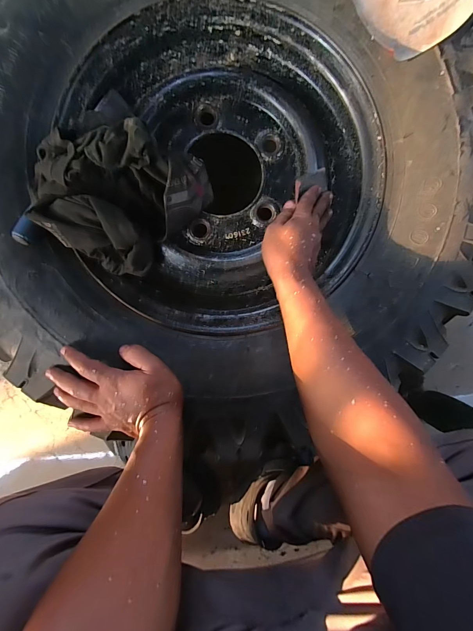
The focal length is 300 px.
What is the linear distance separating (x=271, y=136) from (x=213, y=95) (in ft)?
0.32

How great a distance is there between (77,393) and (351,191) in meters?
0.46

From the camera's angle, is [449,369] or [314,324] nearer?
[314,324]

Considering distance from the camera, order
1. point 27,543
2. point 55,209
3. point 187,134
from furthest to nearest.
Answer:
point 187,134 → point 55,209 → point 27,543

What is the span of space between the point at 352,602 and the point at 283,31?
0.67m

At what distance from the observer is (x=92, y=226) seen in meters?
0.35

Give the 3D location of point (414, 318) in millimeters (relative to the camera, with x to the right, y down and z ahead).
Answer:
(233, 4, 398)

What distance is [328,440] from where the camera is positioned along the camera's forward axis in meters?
0.27

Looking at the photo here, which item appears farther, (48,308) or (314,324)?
(48,308)

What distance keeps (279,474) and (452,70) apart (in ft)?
2.04

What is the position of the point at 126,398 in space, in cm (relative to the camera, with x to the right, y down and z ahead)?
(-12.5, 9.3, 34.3)

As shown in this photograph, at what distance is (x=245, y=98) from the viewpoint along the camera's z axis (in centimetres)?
42.8

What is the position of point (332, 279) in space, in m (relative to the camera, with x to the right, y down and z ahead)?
(0.133, -0.050, 0.423)

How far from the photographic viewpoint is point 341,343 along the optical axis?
0.950ft

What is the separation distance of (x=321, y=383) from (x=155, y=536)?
181mm

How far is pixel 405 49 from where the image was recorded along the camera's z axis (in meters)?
0.38

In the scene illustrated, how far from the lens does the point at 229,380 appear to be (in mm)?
386

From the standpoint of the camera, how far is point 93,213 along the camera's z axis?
13.43 inches

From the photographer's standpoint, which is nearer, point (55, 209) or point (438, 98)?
point (55, 209)

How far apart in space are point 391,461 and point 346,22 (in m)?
0.52

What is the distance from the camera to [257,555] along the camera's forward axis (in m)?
0.62

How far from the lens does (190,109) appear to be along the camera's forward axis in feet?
1.41

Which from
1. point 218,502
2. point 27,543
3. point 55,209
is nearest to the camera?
point 27,543
